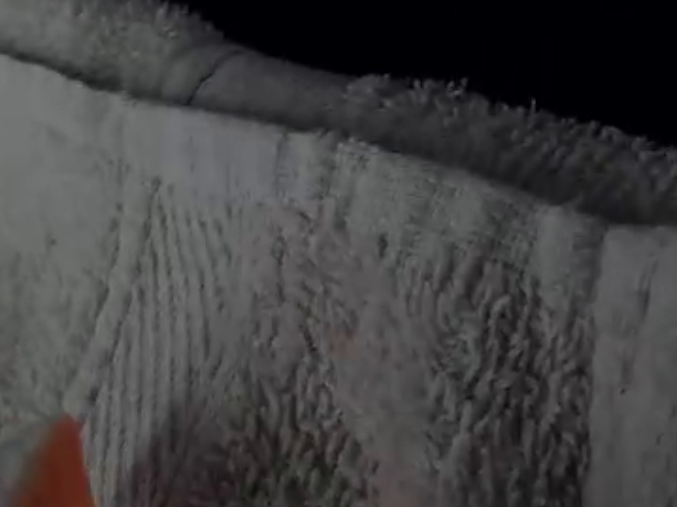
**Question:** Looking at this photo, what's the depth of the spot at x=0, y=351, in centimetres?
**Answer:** about 15.0 centimetres

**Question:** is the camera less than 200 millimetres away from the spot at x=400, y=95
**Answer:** yep

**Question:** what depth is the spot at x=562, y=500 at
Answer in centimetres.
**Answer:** about 8.9 centimetres

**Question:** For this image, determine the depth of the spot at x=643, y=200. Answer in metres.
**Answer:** about 0.102 metres

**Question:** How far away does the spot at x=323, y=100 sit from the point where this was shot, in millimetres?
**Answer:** about 124 millimetres

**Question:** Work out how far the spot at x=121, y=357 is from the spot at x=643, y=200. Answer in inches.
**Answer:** about 2.7 inches

